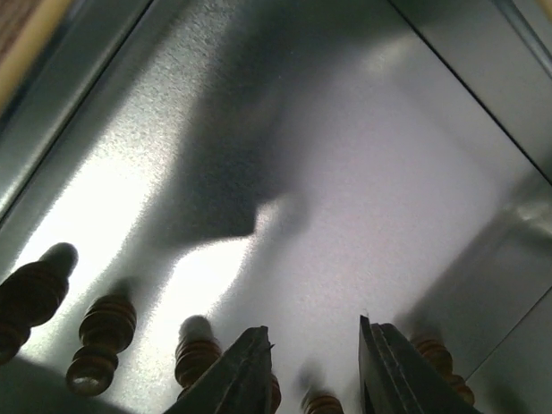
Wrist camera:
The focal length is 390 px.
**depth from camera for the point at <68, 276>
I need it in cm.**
12.3 cm

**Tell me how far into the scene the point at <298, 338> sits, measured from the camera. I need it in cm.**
14.3 cm

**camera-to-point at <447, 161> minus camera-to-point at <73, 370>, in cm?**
2.2 cm

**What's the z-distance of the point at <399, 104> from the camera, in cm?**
11.9 cm

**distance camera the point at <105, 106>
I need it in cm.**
10.8 cm

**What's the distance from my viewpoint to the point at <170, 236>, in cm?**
12.3 cm

